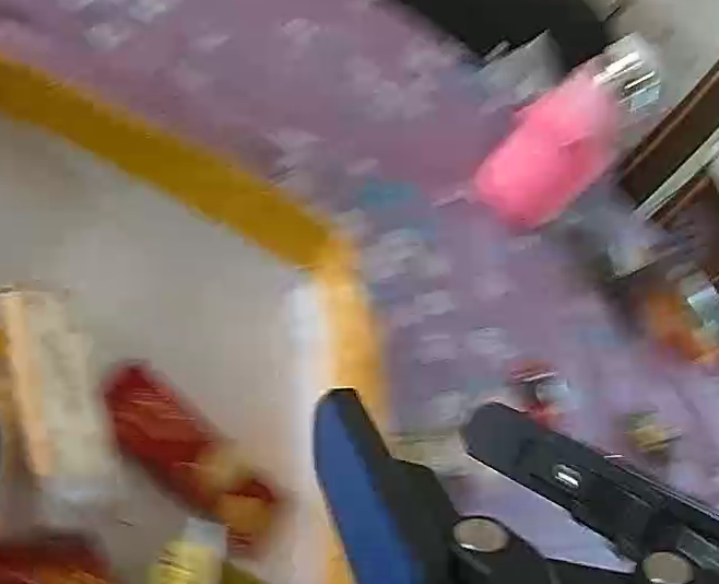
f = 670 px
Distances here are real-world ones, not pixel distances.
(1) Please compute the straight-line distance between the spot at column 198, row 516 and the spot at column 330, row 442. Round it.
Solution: ~14 centimeters
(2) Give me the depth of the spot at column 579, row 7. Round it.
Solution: ~154 centimeters
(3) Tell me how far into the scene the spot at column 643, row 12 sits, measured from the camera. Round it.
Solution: ~176 centimeters
